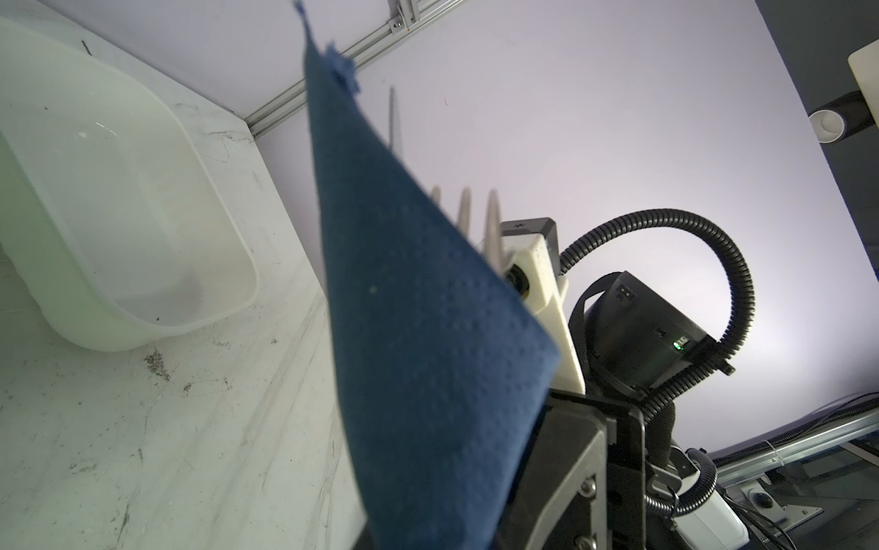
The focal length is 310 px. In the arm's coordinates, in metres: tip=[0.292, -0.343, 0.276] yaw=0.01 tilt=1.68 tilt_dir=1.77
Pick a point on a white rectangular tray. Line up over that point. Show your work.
White rectangular tray: pixel (143, 214)
Where the gripper would land: below the image
Error right in the image ≈ -0.190 m
Error up in the image ≈ 0.262 m
Image right, in the arm's axes = (cos(yaw), sin(yaw)) = (cos(0.01), sin(0.01)) = (1.000, 0.010)
Image up, in the arm's axes = (-sin(yaw), cos(yaw)) = (-0.010, 1.000)
Move = error right × image right + error up × image up = -0.190 × (1.000, 0.010) + 0.262 × (-0.010, 1.000) = (-0.193, 0.260) m
Target = tip + move = (0.292, -0.343) + (-0.193, 0.260) = (0.099, -0.083) m
Distance to move = √((-0.193)² + 0.260²) = 0.324 m
Lined up already (within 0.02 m)? 0.324 ≥ 0.02, so no
